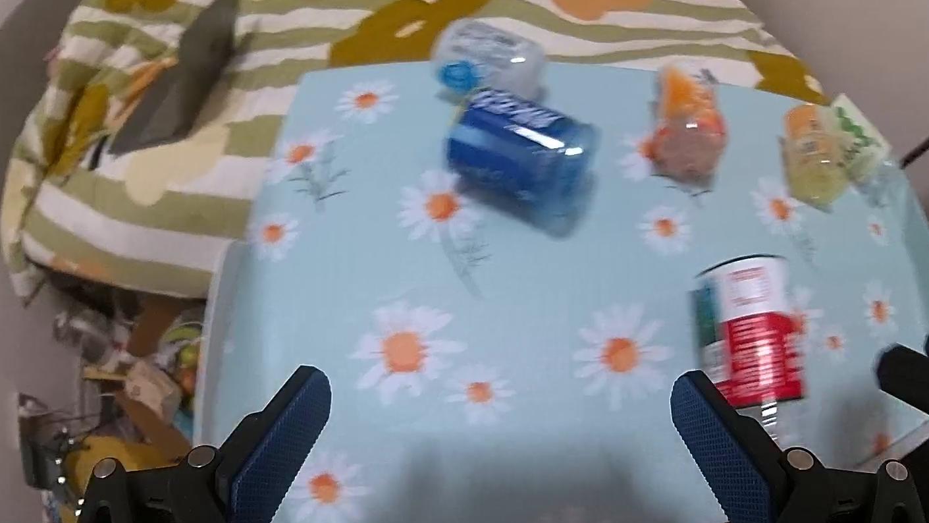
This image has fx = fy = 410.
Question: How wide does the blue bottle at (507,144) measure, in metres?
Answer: about 0.061 metres

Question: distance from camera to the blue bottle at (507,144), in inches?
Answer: about 9.3 inches

